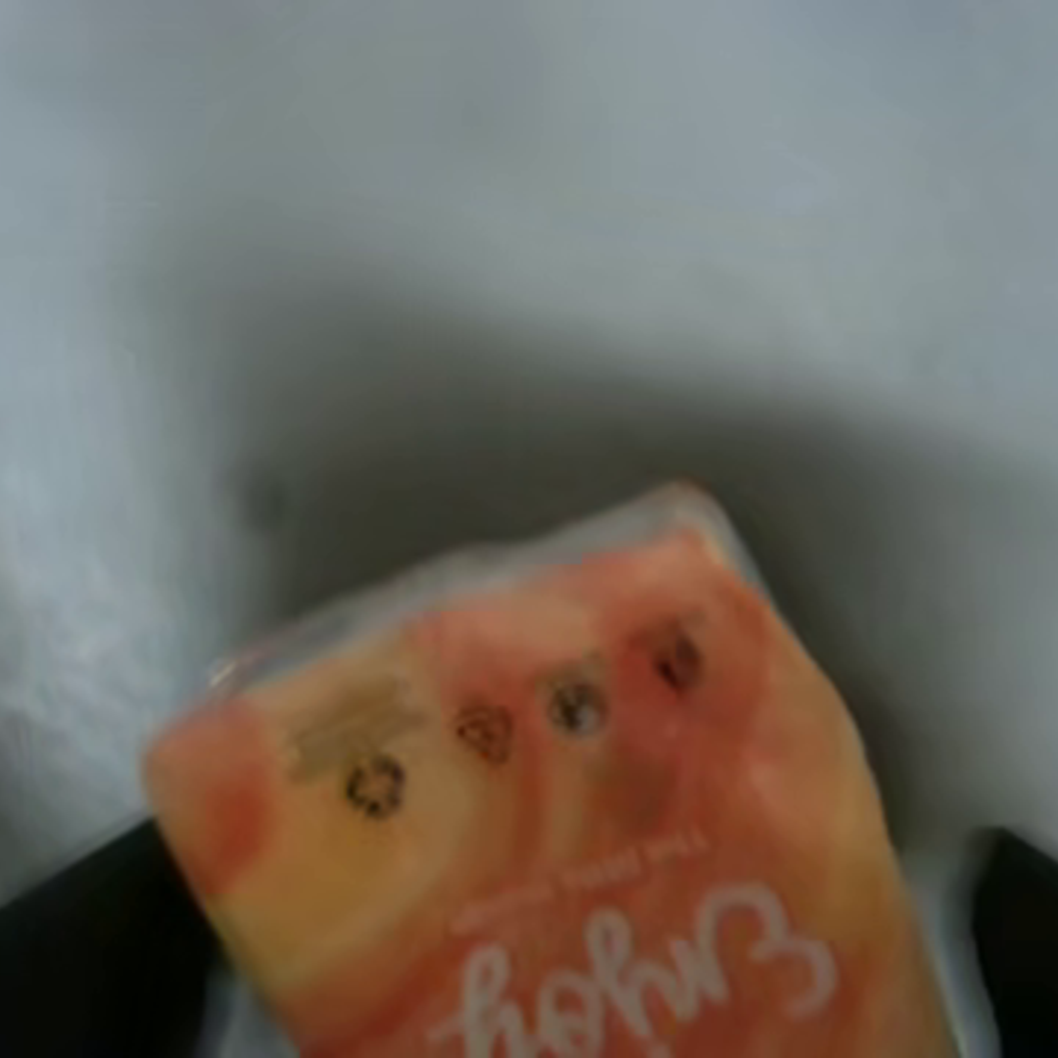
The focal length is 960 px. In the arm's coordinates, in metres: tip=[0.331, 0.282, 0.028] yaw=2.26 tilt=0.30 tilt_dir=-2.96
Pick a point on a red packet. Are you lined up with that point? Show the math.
Red packet: at (518, 809)
Spot straight below the gripper: (575, 869)
Error right in the image ≈ -0.007 m
Error up in the image ≈ 0.018 m
Image right, in the arm's axes = (cos(yaw), sin(yaw)) = (cos(2.26), sin(2.26)) = (-0.636, 0.772)
Image up, in the arm's axes = (-sin(yaw), cos(yaw)) = (-0.772, -0.636)
Move = error right × image right + error up × image up = -0.007 × (-0.636, 0.772) + 0.018 × (-0.772, -0.636) = (-0.009, -0.017) m
Goal = tip + move = (0.331, 0.282) + (-0.009, -0.017) = (0.322, 0.265) m
Distance to move = √((-0.009)² + (-0.017)²) = 0.019 m
Lined up (within 0.02 m)? 0.019 < 0.02, so yes
